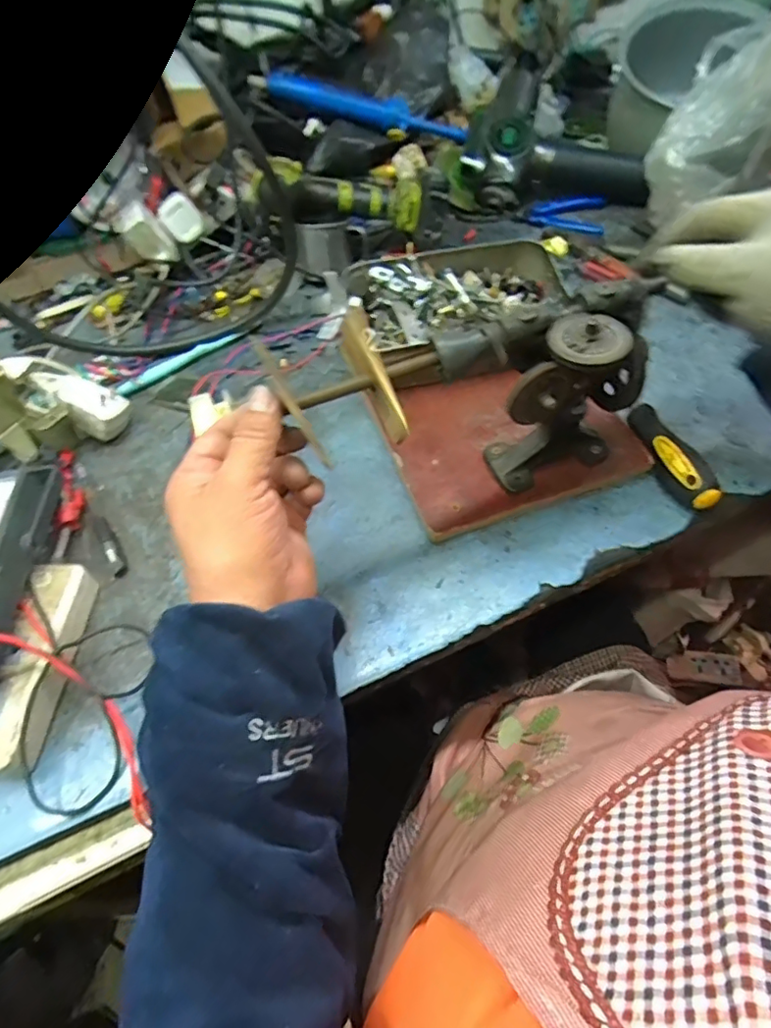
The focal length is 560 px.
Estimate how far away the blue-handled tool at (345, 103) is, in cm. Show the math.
Opposite edges: (250, 81), (466, 132)
Physical span parallel to the image plane ~ 27.9 cm
Span in pixels = sqrt((466 - 250)**2 + (132 - 81)**2) = 222 px
Distance = focal length * physical span / span in pixels = 560 * 27.9 / 222 = 70.4 cm
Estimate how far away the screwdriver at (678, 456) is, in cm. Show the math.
Opposite edges: (627, 416), (715, 505)
Physical span parallel to the image plane ~ 10.4 cm
Span in pixels = sqrt((715 - 627)**2 + (505 - 416)**2) = 125 px
Distance = focal length * physical span / span in pixels = 560 * 10.4 / 125 = 46.6 cm
